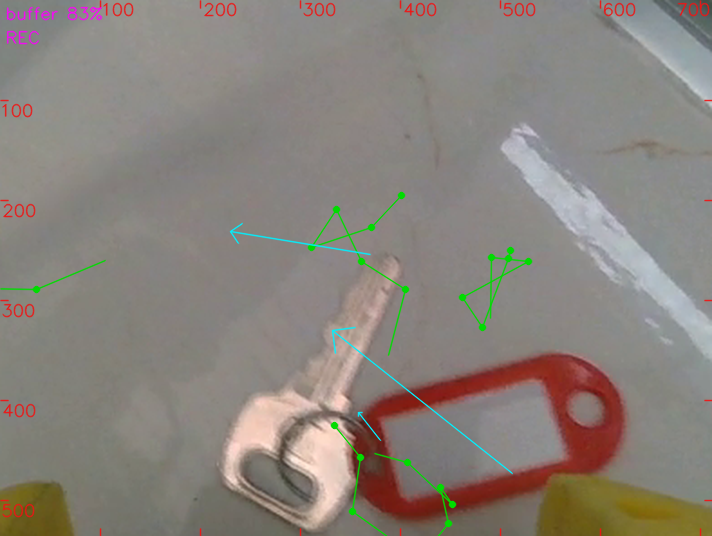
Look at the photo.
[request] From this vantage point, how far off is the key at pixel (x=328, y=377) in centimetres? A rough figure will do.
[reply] 14 cm
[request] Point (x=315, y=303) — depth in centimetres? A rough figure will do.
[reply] 14 cm
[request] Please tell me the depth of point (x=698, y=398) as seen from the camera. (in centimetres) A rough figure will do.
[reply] 13 cm
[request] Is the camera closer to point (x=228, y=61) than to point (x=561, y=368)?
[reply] Nope
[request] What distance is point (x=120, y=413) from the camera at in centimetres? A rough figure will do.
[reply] 14 cm
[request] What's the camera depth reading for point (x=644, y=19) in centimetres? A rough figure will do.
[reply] 15 cm
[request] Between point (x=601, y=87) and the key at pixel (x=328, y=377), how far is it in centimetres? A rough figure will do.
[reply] 8 cm
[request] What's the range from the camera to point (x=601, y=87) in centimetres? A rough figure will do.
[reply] 15 cm
